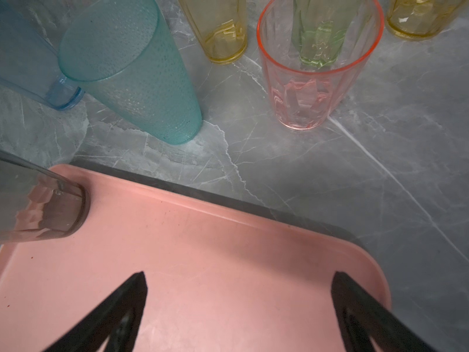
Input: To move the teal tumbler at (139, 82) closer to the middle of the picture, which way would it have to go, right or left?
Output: Right
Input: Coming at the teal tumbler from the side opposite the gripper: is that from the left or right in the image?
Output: Left
